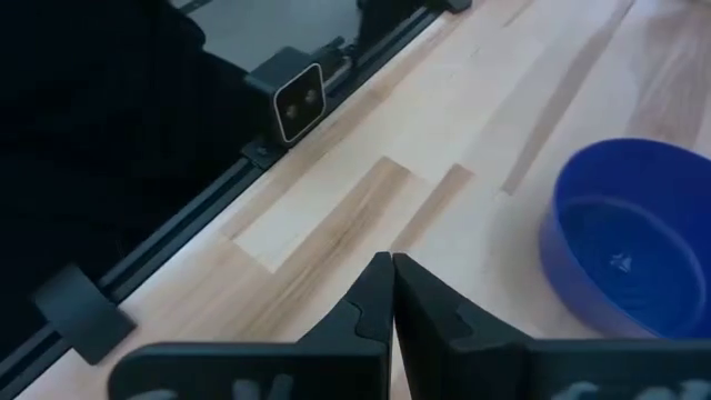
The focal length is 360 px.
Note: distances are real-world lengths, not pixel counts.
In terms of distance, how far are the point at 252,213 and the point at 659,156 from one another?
244mm

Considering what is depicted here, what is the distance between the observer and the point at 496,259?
21.3 centimetres

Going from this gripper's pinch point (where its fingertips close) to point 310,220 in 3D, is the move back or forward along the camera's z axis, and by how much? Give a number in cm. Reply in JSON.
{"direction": "forward", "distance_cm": 11.3}

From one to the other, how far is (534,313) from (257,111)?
19.8cm

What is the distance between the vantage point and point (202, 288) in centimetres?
19.8

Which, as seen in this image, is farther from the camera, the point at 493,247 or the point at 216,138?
the point at 216,138

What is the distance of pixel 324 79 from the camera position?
9.98 inches

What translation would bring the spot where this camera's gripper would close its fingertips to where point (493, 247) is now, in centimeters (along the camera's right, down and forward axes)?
(7.2, 0.9, 10.7)

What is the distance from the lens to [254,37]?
1647mm

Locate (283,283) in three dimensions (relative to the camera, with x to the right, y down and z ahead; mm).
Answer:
(-41, 46, 201)

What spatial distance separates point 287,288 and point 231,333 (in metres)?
0.036

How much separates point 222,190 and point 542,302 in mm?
203

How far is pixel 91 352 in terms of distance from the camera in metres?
0.175

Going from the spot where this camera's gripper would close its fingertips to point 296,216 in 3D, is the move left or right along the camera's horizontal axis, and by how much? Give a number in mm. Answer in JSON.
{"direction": "left", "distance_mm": 48}

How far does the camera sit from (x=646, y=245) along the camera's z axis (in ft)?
0.719

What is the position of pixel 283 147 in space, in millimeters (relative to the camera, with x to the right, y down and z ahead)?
(-49, -37, 242)

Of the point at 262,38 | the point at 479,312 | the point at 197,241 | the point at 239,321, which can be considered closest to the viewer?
the point at 479,312

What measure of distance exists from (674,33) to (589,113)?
155mm

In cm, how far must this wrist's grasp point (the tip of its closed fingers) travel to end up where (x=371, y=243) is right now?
10.6

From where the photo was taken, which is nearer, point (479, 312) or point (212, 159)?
point (479, 312)

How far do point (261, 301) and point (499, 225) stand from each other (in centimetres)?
14.9

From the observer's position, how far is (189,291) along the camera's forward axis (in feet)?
0.646

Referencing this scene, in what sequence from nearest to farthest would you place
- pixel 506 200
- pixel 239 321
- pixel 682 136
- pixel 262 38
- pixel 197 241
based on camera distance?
1. pixel 239 321
2. pixel 197 241
3. pixel 506 200
4. pixel 682 136
5. pixel 262 38

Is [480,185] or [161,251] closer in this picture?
[161,251]

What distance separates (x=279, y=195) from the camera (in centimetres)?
23.1

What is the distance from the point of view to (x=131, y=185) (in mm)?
228

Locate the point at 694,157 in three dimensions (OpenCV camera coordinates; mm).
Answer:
(189, -25, 199)
